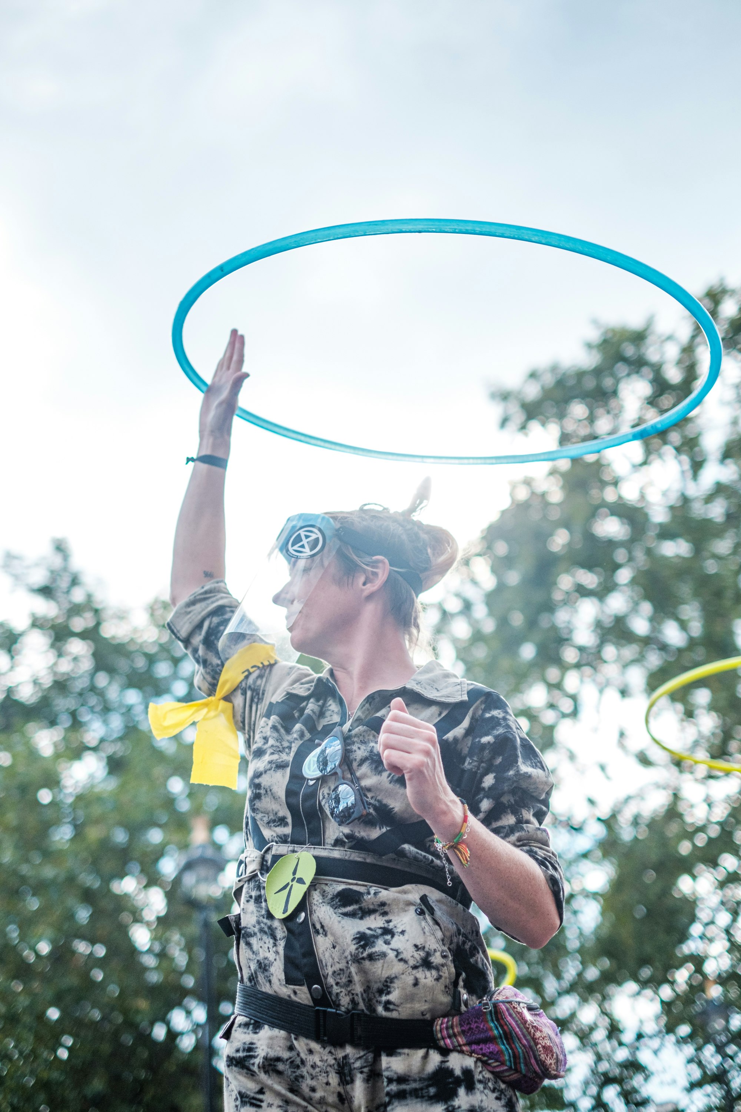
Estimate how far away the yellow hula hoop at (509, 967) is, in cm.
358.6
